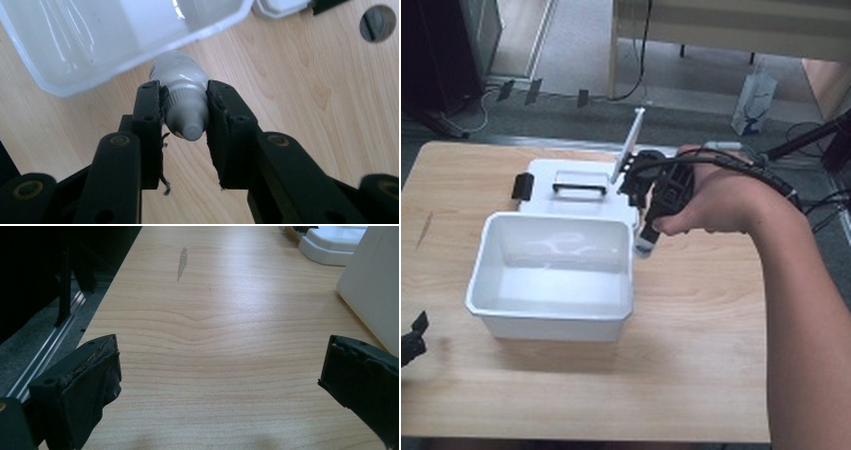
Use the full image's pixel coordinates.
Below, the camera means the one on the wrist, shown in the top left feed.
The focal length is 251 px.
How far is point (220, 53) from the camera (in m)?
0.32
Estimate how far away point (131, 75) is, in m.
0.31
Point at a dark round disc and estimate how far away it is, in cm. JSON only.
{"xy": [377, 23], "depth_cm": 32.4}
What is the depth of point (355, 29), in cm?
32.3
